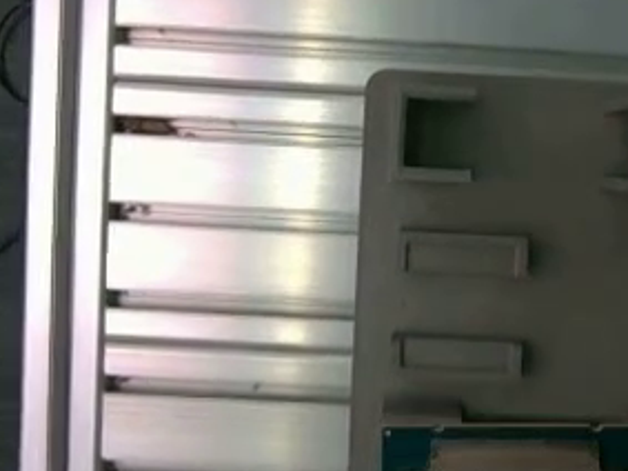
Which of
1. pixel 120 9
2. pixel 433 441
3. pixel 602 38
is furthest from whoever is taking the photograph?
pixel 120 9

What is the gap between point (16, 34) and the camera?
4.124 ft

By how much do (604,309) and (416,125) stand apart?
0.119 m

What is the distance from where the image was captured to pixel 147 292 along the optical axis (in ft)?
1.381

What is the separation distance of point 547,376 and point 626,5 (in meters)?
0.173

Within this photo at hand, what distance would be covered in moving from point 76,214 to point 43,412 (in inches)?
3.61

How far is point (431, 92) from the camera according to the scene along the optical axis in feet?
1.152

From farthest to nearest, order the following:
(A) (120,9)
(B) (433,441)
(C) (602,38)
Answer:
1. (A) (120,9)
2. (C) (602,38)
3. (B) (433,441)

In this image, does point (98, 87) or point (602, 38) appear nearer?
point (602, 38)

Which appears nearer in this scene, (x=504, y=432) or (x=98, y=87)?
(x=504, y=432)

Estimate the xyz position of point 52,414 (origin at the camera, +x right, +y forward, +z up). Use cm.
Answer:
(-11.7, 42.8, -8.1)

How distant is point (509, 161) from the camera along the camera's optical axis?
38.5 centimetres

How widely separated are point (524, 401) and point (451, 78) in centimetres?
14.9

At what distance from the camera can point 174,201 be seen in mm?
414

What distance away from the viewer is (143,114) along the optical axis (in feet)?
1.354

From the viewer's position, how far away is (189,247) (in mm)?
415

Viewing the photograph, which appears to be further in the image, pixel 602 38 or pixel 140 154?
pixel 140 154

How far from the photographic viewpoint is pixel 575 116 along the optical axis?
37.9cm

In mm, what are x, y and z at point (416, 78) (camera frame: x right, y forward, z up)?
(45, 386, 69)

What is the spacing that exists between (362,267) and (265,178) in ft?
0.197

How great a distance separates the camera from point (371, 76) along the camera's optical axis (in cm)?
39.0

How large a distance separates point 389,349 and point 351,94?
116 millimetres

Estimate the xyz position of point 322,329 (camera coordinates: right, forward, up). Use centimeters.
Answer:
(0.5, 41.1, -4.3)
